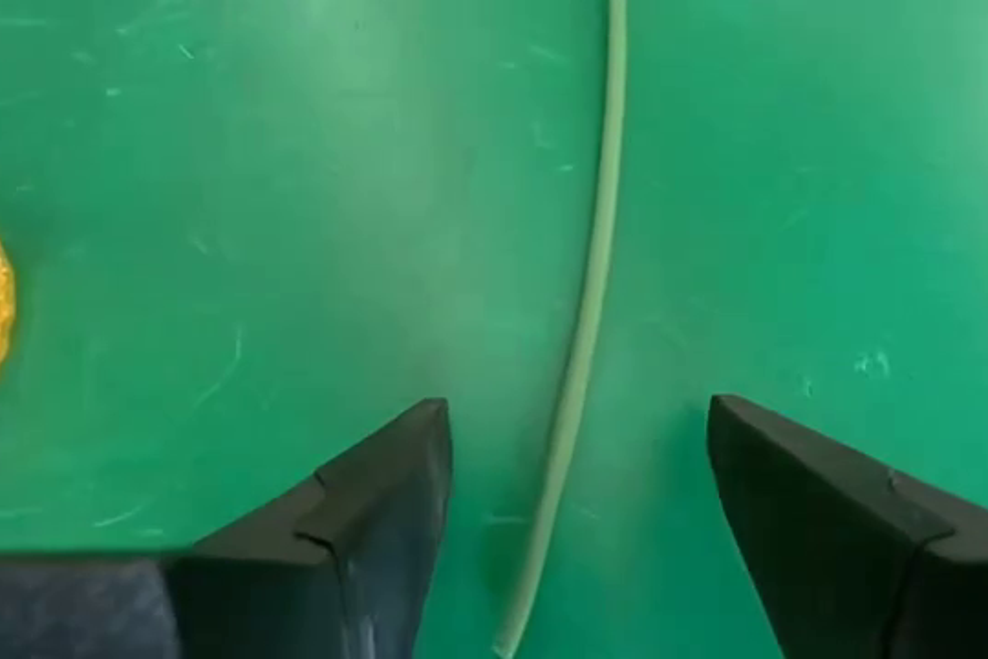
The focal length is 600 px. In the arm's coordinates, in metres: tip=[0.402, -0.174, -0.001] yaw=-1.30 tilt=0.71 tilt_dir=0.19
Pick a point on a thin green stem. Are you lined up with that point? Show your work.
Thin green stem: pixel (582, 330)
Spot straight below the gripper: (574, 431)
Error right in the picture ~ 0.000 m
Error up in the picture ~ 0.016 m
Picture right, in the arm's axes = (cos(yaw), sin(yaw)) = (cos(-1.30), sin(-1.30)) = (0.267, -0.964)
Picture up, in the arm's axes = (-sin(yaw), cos(yaw)) = (0.964, 0.267)
Move = error right * picture right + error up * picture up = 0.000 * (0.267, -0.964) + 0.016 * (0.964, 0.267) = (0.015, 0.004) m
Goal = tip + move = (0.402, -0.174) + (0.015, 0.004) = (0.417, -0.170) m
Length of the move = sqrt(0.015**2 + 0.004**2) = 0.016 m
Lined up (within 0.02 m)? 0.016 < 0.02, so yes
